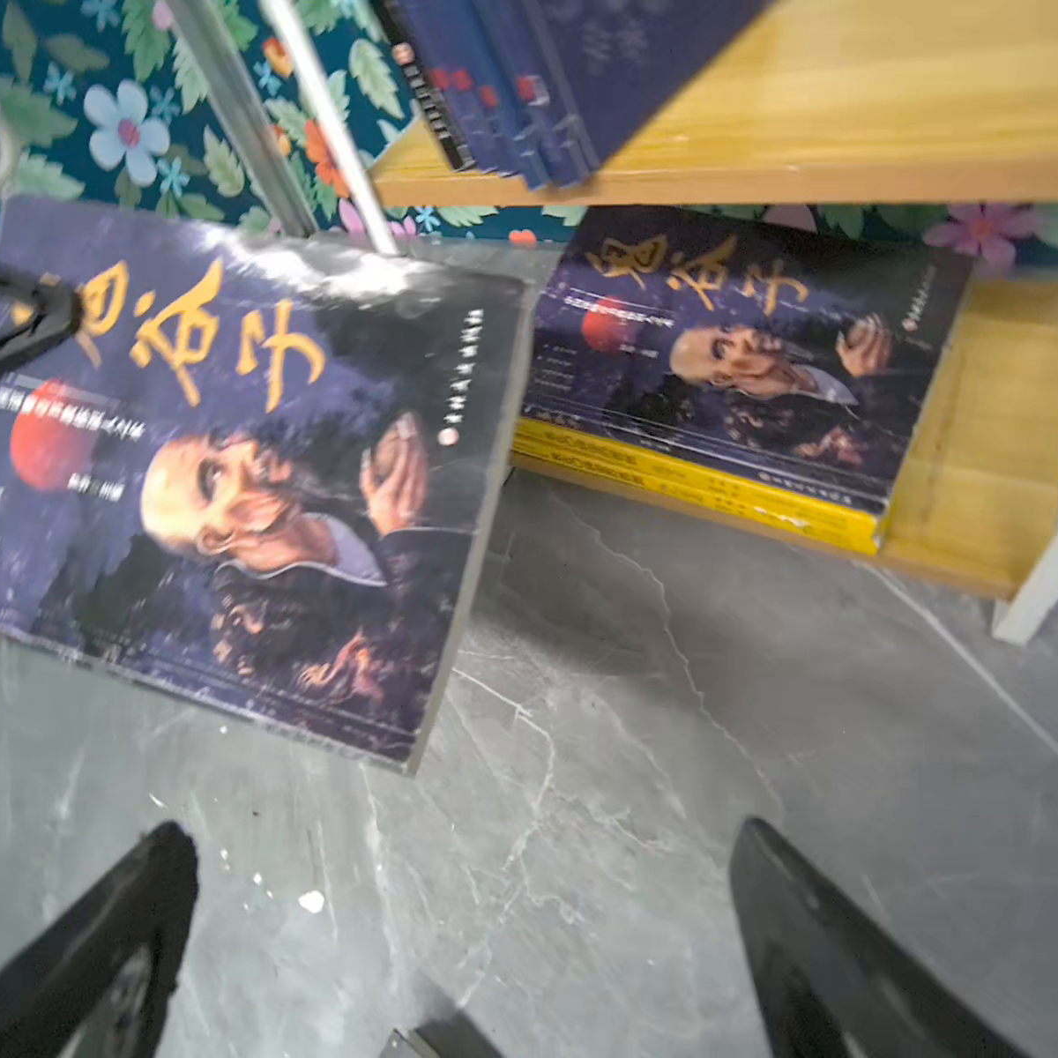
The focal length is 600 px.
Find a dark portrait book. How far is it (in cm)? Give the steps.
Location: (206, 504)
Edges: (138, 681), (282, 239)
Span in the image = sqrt((282 - 138)^2 + (681 - 239)^2) = 465 px
Real span ≈ 14.9 cm
Distance = focal length * real span / span in the image = 600 * 14.9 / 465 = 19.2 cm
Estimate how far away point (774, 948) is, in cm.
8.0
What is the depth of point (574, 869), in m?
0.28
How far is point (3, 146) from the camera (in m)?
0.27
